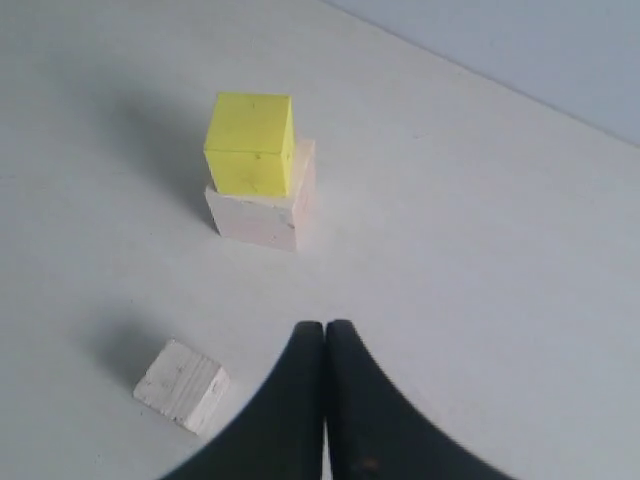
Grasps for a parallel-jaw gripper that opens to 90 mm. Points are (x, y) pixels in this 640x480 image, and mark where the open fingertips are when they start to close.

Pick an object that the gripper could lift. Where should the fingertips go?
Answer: [[163, 433], [208, 345]]

